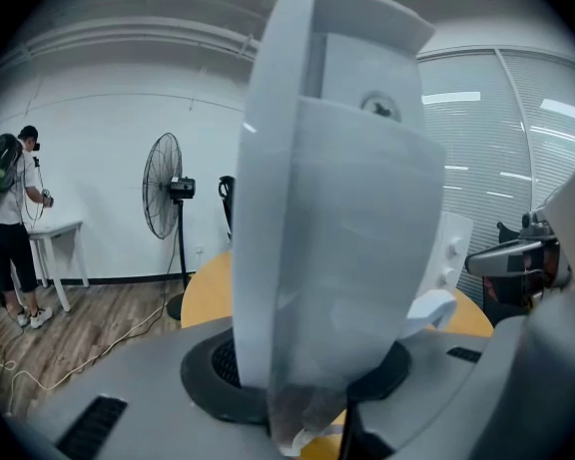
Input: How far apart are the spot at pixel column 204, row 227 and the spot at pixel column 169, row 146 in real space, point to point, in centimeters? Answer in a sentence.
Output: The real-world distance between the spot at pixel column 204, row 227 and the spot at pixel column 169, row 146 is approximately 93.8 centimeters.
Input: Depth of the spot at pixel column 189, row 291 from the viewer, in centimeters? Answer in a sentence.
Output: The spot at pixel column 189, row 291 lies at roughly 30.0 centimeters from the camera.
Input: Looking at this photo, what's the depth of the spot at pixel column 190, row 169, in centimeters? Answer in a sentence.
Output: The z-distance from the camera to the spot at pixel column 190, row 169 is 142.5 centimeters.
Input: distance from camera to the spot at pixel column 163, row 301, in centimeters? Answer in a sentence.
Output: The spot at pixel column 163, row 301 appears at a camera distance of 111.3 centimeters.
